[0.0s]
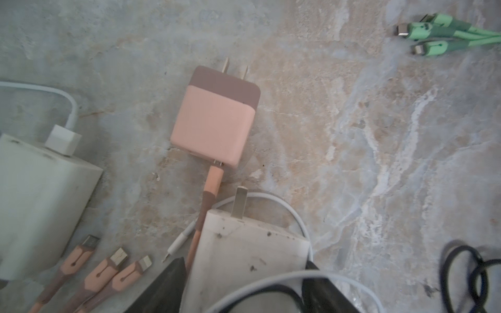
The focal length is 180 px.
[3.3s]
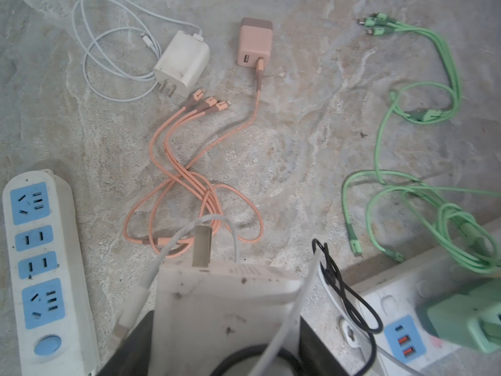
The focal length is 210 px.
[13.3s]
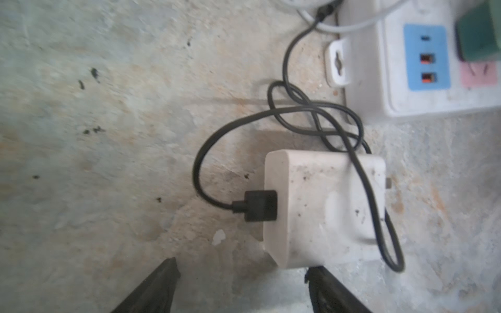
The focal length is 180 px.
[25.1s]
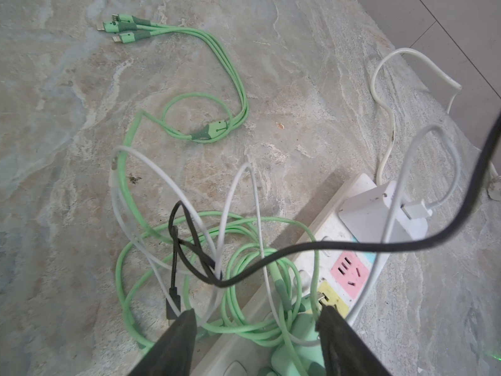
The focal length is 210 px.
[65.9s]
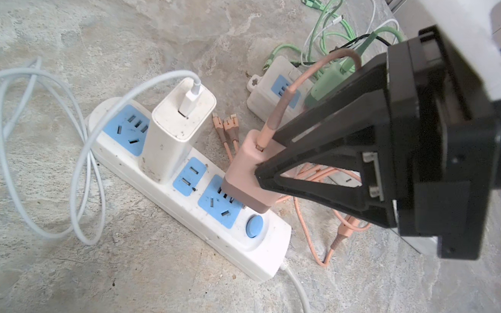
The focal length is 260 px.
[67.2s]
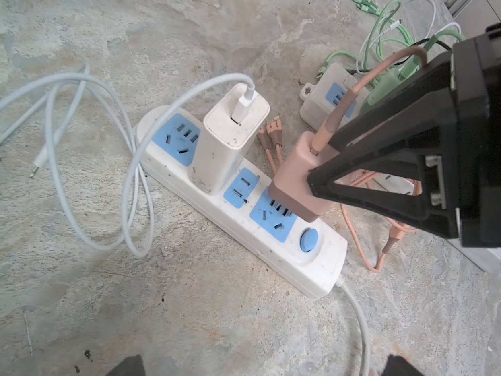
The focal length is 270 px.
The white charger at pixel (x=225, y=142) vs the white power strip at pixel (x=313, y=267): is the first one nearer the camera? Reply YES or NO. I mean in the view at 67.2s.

YES.

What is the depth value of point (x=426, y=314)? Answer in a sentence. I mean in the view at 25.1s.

The range from the camera to point (x=426, y=314) is 0.242 meters.

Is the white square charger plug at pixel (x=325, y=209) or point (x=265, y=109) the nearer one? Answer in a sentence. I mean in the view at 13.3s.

Of point (x=265, y=109) and the white square charger plug at pixel (x=325, y=209), the one nearer the lens is the white square charger plug at pixel (x=325, y=209).

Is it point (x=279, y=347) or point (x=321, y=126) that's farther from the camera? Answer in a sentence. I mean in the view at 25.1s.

Seen from the camera, of point (x=279, y=347) and point (x=321, y=126) the further one is point (x=321, y=126).

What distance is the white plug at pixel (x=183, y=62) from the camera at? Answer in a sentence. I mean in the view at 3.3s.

The white plug at pixel (x=183, y=62) has a depth from the camera of 0.249 meters.

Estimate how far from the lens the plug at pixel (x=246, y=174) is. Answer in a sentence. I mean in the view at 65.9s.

The camera depth at the plug at pixel (x=246, y=174) is 0.179 meters.

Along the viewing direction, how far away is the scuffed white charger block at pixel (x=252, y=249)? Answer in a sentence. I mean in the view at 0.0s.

Along the camera's viewing axis, the scuffed white charger block at pixel (x=252, y=249) is 0.082 meters out.

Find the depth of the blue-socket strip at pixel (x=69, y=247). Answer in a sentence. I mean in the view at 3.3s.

The camera is separated from the blue-socket strip at pixel (x=69, y=247) by 0.182 meters.

